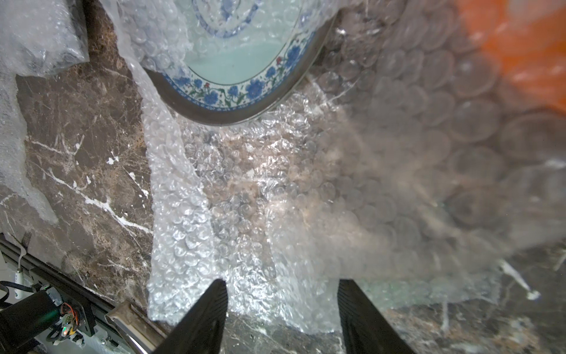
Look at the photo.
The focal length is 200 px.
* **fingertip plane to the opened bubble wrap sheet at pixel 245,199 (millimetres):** 68
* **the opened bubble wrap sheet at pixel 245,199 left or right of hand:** left
